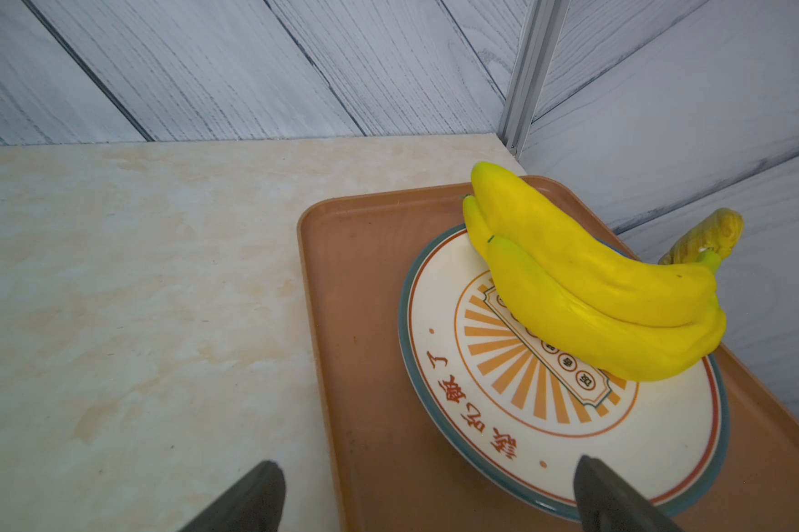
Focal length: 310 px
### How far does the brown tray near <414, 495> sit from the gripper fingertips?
Close to 67 millimetres.

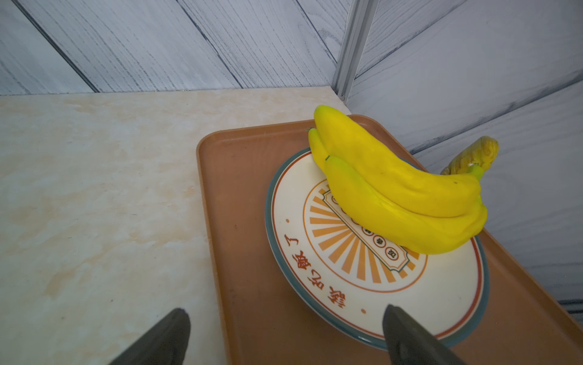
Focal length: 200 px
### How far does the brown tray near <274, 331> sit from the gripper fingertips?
Close to 65 millimetres.

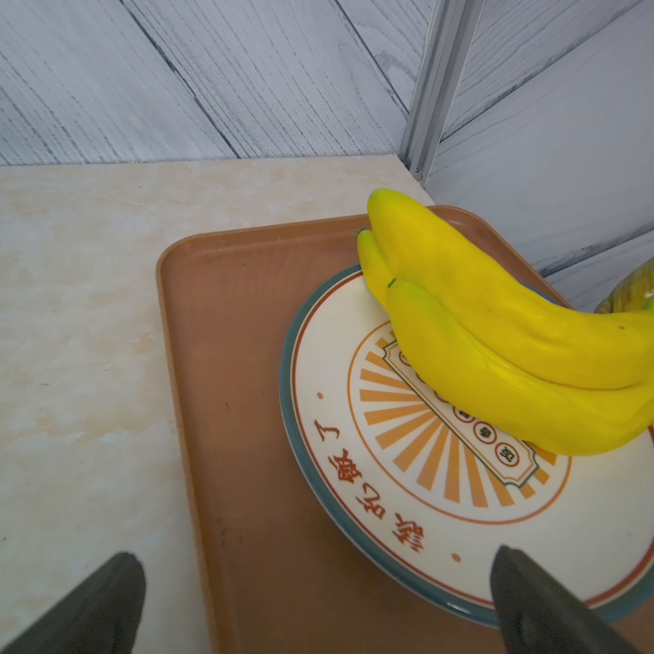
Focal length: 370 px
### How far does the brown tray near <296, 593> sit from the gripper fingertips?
Close to 65 millimetres.

